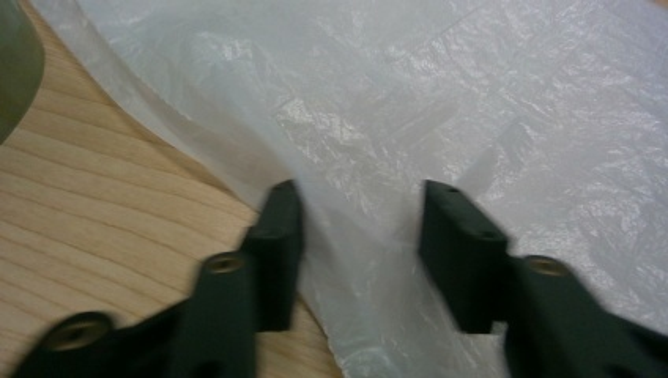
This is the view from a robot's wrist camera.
Estimate depth: point (454,257). (in cm)
=> I'd estimate 7.7cm.
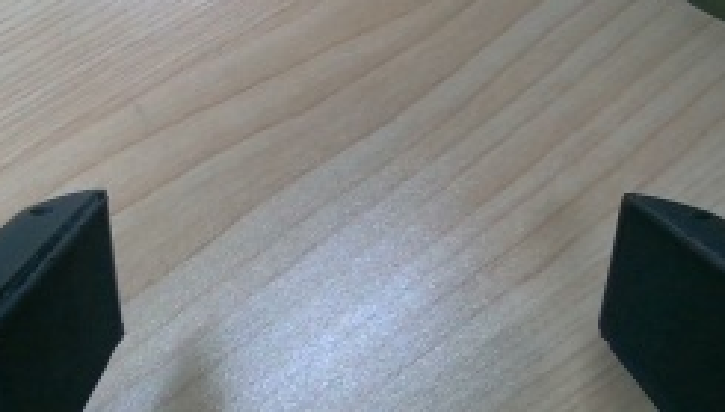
Estimate depth: point (688,220). (in cm)
=> I'd estimate 9.0cm.
